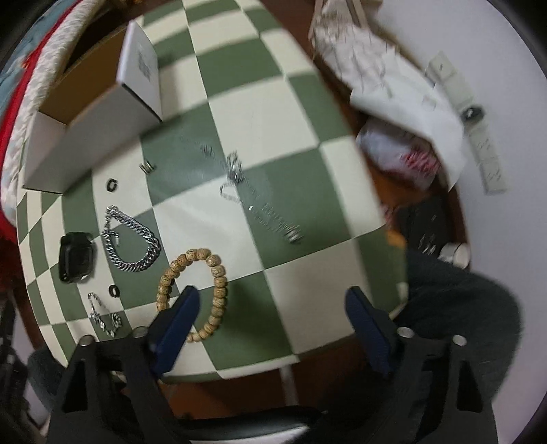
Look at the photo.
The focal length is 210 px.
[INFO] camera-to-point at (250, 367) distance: 16 centimetres
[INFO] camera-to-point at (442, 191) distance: 57 centimetres
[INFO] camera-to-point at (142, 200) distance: 16 centimetres
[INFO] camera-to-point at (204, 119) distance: 16 centimetres
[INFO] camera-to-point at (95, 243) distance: 17 centimetres
